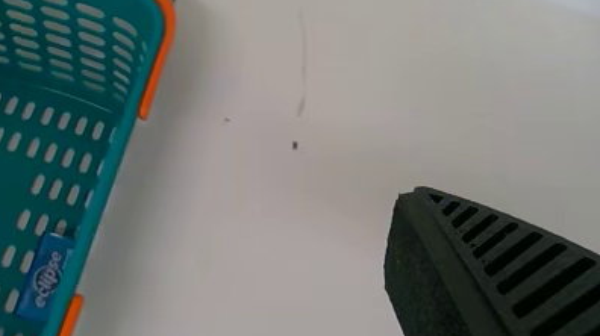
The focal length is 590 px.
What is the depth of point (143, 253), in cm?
42.8
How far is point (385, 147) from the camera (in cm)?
48.6
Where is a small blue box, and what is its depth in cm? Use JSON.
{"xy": [55, 247], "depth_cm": 53.2}
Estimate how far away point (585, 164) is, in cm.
50.6
